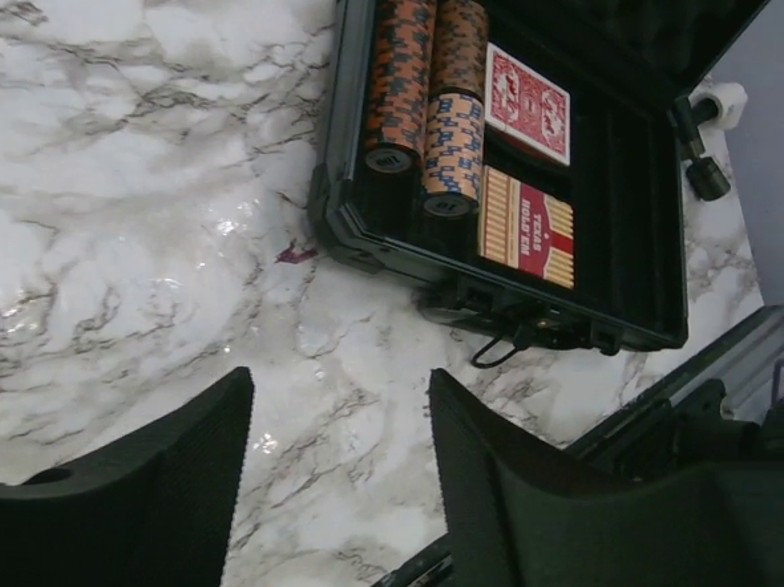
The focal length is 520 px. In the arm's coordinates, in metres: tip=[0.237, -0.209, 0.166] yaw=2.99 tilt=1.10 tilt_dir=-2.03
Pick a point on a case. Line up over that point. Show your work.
Case: pixel (626, 49)
Where the gripper would land: (201, 384)
Offset right in the picture ≈ 0.296 m
Offset up in the picture ≈ 0.261 m
Picture right, in the arm's axes = (cos(yaw), sin(yaw)) = (cos(2.99), sin(2.99)) = (-0.989, 0.151)
Picture up, in the arm's axes = (-sin(yaw), cos(yaw)) = (-0.151, -0.989)
Move = offset right · picture right + offset up · picture up = 0.296 · (-0.989, 0.151) + 0.261 · (-0.151, -0.989) = (-0.332, -0.213) m
New position = tip + move = (0.237, -0.209) + (-0.332, -0.213) = (-0.095, -0.422) m
Length of the move = √((-0.332)² + (-0.213)²) = 0.394 m
Lined up before moving (within 0.02 m)? 0.394 ≥ 0.02, so no
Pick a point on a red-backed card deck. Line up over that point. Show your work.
Red-backed card deck: pixel (528, 108)
Where the gripper would land: (201, 384)
Offset right in the picture ≈ 0.219 m
Offset up in the picture ≈ 0.204 m
Picture right, in the arm's axes = (cos(yaw), sin(yaw)) = (cos(2.99), sin(2.99)) = (-0.989, 0.151)
Picture up, in the arm's axes = (-sin(yaw), cos(yaw)) = (-0.151, -0.989)
Move = offset right · picture right + offset up · picture up = 0.219 · (-0.989, 0.151) + 0.204 · (-0.151, -0.989) = (-0.247, -0.169) m
New position = tip + move = (0.237, -0.209) + (-0.247, -0.169) = (-0.010, -0.378) m
Length of the move = √((-0.247)² + (-0.169)²) = 0.299 m
Lined up before moving (within 0.02 m)? 0.299 ≥ 0.02, so no
